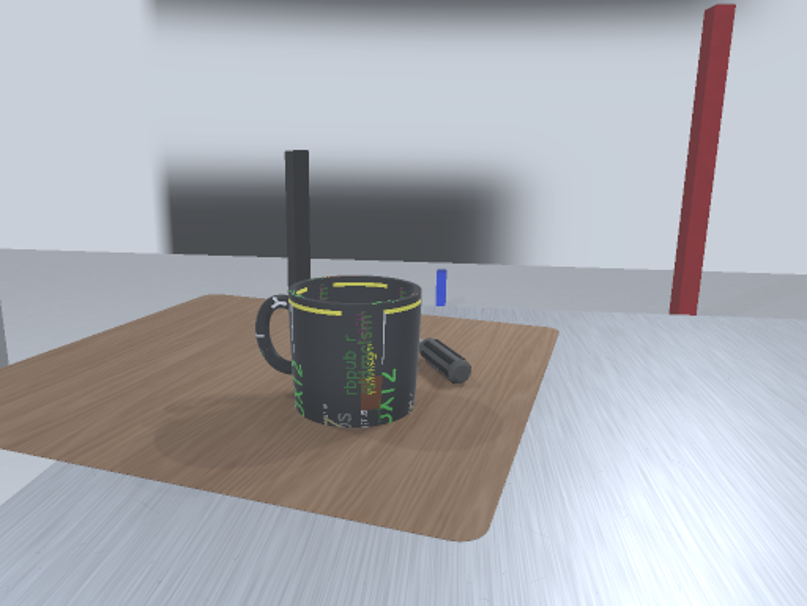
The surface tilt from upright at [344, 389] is 3 degrees.
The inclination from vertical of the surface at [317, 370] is 3 degrees.
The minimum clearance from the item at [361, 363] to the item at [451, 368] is 0.034m.
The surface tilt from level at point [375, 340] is 88 degrees.
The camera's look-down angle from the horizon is 14 degrees.
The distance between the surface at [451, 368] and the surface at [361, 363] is 0.106m.
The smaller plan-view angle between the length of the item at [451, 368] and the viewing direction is 21 degrees.
